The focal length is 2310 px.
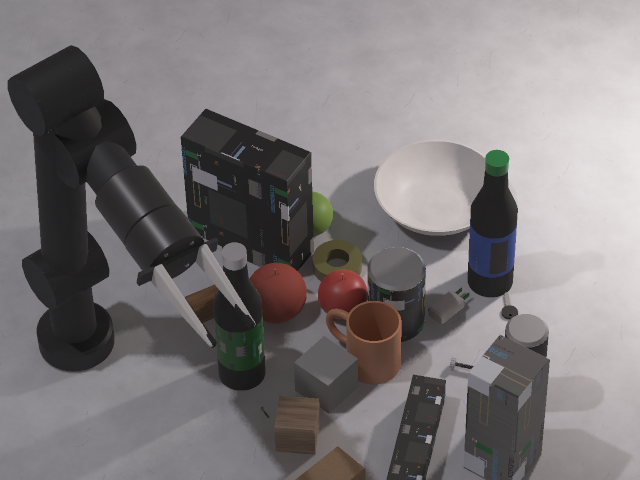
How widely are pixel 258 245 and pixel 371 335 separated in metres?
0.201

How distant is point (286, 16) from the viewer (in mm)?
3400

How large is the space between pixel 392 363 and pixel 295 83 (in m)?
0.556

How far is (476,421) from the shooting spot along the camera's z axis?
2.763m

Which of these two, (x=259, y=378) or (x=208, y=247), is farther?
(x=259, y=378)

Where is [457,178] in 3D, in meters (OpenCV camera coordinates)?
(0.188, -0.084, 3.160)

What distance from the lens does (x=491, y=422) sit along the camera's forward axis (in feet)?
9.006

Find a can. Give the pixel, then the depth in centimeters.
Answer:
(399, 286), 290.0 centimeters

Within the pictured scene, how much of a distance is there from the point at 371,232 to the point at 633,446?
1.583 feet

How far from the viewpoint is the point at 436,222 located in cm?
311.5

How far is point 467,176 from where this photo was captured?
315.4 cm

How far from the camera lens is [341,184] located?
10.402 ft

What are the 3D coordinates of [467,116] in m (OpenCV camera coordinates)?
(0.207, -0.174, 3.255)

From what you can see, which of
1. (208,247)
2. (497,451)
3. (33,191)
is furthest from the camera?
(33,191)

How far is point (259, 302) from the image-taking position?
9.325ft

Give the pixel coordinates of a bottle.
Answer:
(493, 231)

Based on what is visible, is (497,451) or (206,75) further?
(206,75)

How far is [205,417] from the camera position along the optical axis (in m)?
2.905

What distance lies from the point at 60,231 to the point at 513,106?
0.785 meters
